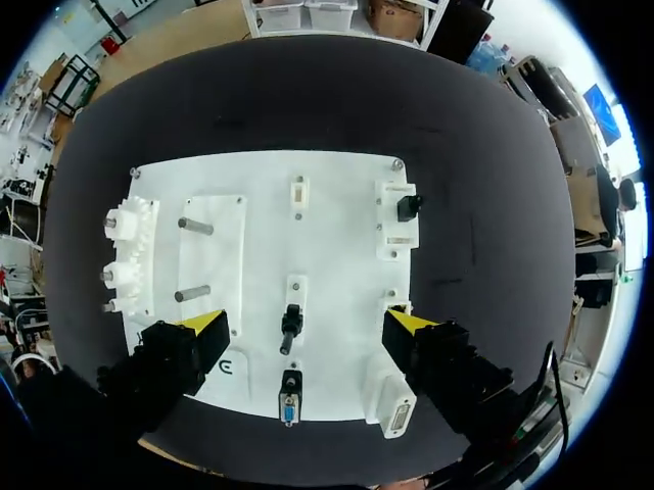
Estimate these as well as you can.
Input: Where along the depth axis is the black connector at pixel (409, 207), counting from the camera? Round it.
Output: About 13 centimeters.
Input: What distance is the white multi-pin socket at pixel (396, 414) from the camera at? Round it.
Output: About 10 centimeters.
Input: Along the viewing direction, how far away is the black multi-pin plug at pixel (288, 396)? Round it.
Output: About 12 centimeters.
